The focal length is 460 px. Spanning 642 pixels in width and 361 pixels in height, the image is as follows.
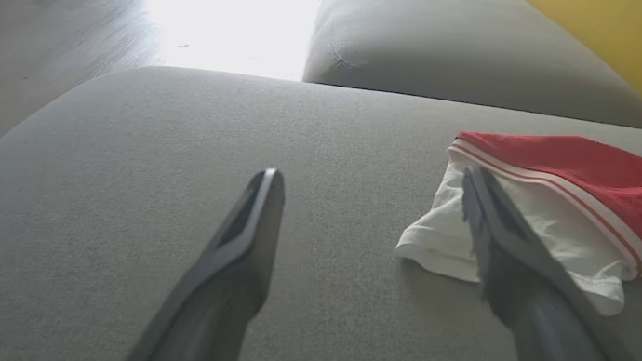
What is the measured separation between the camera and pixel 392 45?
68.1cm

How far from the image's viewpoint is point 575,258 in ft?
0.897

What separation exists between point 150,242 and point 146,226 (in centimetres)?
1.4

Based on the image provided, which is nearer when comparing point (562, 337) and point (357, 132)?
point (562, 337)

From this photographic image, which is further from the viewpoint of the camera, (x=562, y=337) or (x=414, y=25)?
(x=414, y=25)

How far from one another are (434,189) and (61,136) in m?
0.290

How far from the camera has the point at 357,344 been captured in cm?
23.2

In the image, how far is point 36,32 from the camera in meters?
1.407

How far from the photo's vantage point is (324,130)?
395 millimetres

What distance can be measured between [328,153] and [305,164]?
0.026 m

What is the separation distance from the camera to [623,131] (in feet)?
1.593

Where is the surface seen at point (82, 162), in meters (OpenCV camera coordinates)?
(-0.168, -0.014, 0.340)

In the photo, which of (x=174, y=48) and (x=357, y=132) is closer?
(x=357, y=132)

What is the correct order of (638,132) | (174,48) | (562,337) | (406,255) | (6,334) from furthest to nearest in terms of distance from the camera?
(174,48), (638,132), (406,255), (6,334), (562,337)

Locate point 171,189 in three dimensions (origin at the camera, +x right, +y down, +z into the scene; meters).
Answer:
(-0.098, 0.005, 0.316)

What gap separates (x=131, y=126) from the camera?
38.4 cm

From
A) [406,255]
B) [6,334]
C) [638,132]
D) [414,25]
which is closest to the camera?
[6,334]

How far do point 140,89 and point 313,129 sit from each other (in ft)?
0.572

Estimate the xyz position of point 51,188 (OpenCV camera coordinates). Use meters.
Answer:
(-0.174, 0.004, 0.314)

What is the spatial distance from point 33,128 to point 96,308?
0.213m

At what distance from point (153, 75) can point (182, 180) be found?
0.207 metres

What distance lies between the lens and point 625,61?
2.653 feet

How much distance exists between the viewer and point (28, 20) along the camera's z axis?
1.479 meters
